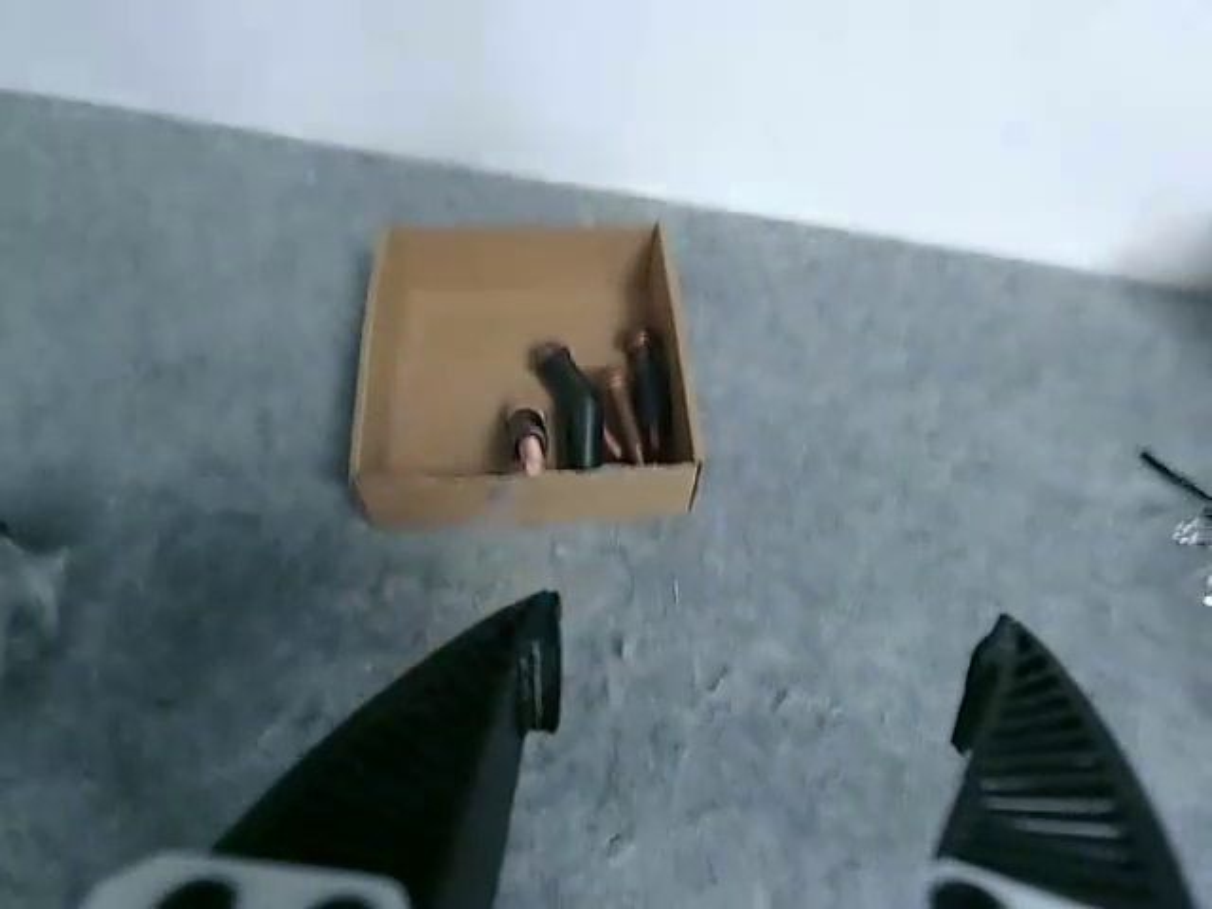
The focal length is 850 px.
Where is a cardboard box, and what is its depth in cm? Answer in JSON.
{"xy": [445, 315], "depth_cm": 46.4}
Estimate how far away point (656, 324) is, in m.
0.454
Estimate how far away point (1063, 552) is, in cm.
40.5
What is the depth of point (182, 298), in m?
0.465
